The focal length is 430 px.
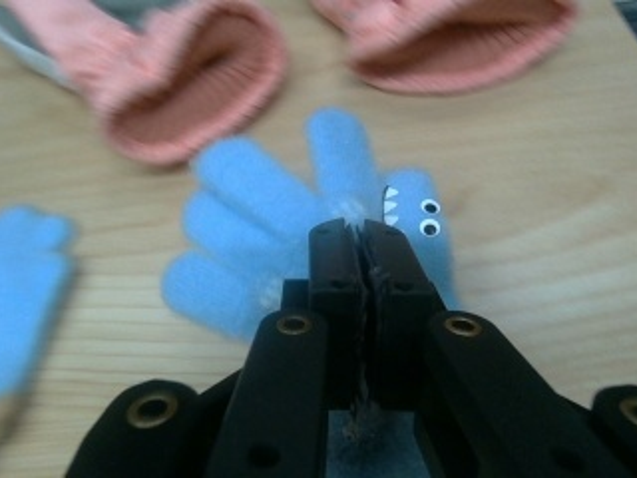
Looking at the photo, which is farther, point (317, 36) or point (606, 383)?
point (317, 36)

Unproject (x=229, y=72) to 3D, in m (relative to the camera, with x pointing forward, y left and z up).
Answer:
(0.209, 0.043, 0.081)

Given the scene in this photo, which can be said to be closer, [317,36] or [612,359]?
[612,359]

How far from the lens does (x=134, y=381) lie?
0.522 ft

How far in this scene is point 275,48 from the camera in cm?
21.2

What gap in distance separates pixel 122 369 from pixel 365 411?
0.12 metres

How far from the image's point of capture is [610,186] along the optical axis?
17.0 cm

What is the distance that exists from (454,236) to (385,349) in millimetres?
105

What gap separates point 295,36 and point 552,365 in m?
0.22

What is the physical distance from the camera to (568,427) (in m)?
0.05

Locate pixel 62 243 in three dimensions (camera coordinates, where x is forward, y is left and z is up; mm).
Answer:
(197, 119, -2)

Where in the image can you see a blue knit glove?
[269, 228]

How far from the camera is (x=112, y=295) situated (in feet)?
0.59

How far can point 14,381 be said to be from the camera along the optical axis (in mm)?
158

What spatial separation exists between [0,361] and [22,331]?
0.042ft

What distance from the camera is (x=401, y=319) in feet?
0.24

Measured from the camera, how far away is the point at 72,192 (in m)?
0.22

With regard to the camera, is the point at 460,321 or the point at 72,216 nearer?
the point at 460,321
